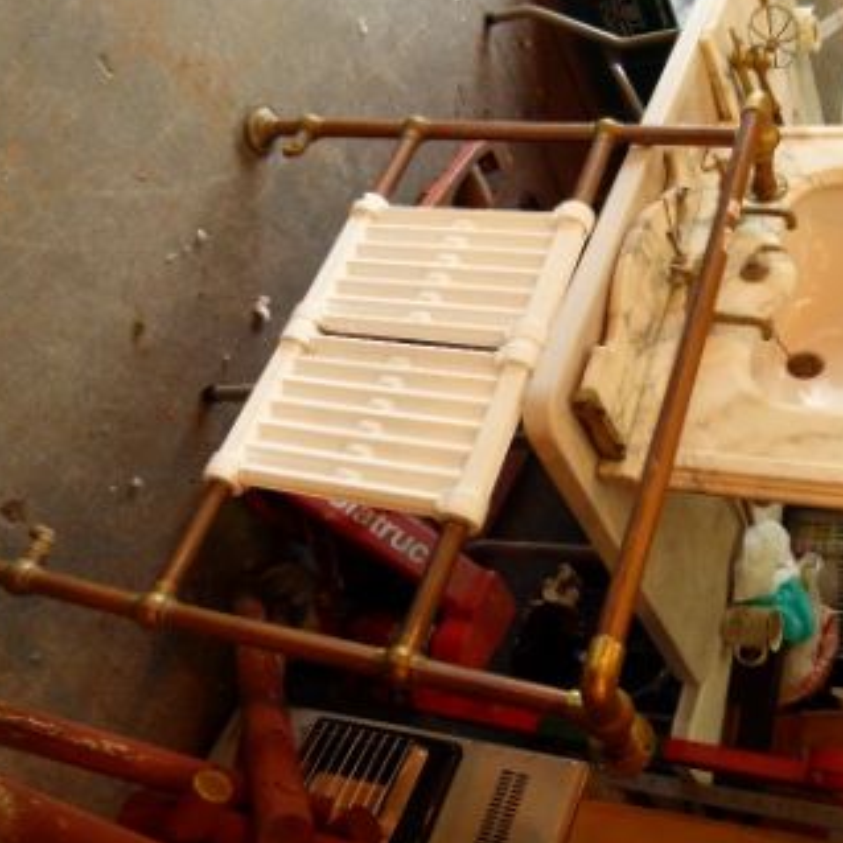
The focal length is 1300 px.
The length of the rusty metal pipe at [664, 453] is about 604mm.
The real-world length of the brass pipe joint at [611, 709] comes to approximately 118mm.
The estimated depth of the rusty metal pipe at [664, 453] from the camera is 1212mm.
